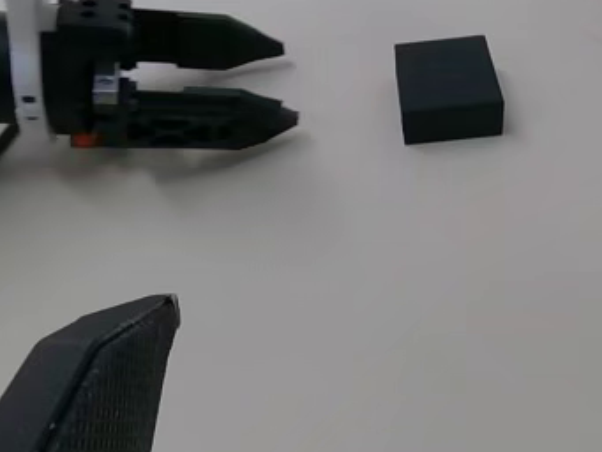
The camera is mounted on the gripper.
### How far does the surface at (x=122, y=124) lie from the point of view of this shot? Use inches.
12.0 inches

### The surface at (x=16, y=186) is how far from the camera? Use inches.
12.8 inches

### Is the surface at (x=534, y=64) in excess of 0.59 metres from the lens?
nope

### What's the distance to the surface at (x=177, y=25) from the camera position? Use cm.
34.5 centimetres

